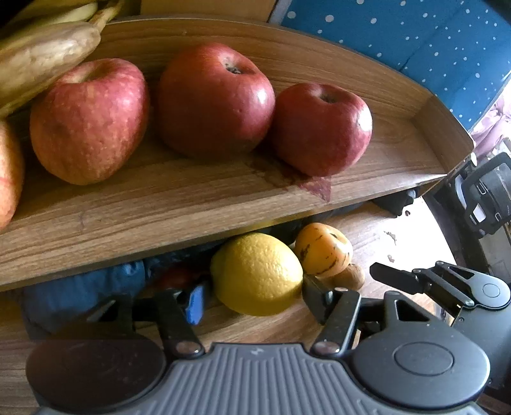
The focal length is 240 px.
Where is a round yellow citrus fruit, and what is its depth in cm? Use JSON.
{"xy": [258, 275], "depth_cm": 13.0}
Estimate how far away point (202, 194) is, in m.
0.125
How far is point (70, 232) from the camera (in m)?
0.090
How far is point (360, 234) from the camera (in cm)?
23.9
